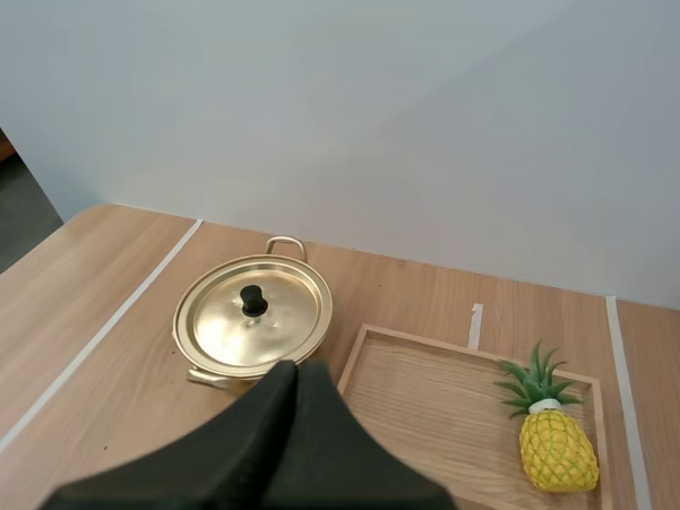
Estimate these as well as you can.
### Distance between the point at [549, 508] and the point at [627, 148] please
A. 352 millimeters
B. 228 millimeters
A

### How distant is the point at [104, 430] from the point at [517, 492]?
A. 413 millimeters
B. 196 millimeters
A

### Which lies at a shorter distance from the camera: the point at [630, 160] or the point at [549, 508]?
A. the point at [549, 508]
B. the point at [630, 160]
A

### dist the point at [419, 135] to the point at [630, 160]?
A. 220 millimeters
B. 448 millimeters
A

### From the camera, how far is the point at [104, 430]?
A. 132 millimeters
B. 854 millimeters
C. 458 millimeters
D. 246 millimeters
C

